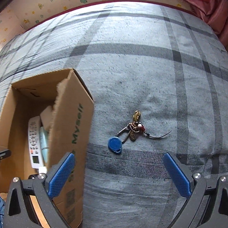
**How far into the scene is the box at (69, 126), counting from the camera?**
about 14.1cm

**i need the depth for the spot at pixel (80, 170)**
about 17.5cm

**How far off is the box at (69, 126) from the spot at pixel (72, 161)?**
about 5.7cm

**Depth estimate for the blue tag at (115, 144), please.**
about 20.1cm

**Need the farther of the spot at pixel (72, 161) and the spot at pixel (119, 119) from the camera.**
the spot at pixel (119, 119)

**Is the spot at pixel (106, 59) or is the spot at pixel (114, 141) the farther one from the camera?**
the spot at pixel (106, 59)

